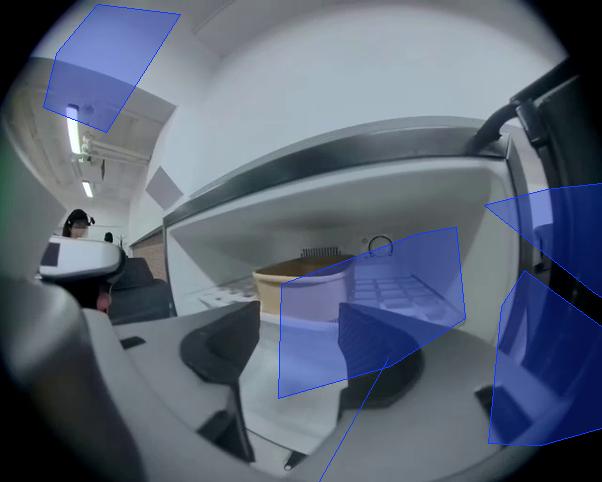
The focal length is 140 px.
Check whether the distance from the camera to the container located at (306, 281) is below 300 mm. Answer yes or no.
Yes.
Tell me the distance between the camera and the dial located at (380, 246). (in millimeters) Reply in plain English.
Depth: 245 mm.
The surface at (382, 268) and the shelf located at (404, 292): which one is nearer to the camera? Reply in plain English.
The shelf located at (404, 292) is closest.
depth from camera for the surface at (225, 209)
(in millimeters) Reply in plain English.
Looks like 115 mm.
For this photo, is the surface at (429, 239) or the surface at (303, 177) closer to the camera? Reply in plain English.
The surface at (303, 177) is nearer the lens.
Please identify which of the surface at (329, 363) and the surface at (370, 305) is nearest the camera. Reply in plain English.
the surface at (370, 305)
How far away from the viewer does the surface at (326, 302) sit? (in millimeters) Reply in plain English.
Maybe 127 mm.
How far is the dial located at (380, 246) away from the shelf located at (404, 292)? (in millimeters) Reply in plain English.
Approximately 108 mm.
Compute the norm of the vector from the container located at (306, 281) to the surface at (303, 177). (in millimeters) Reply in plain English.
Looks like 90 mm.
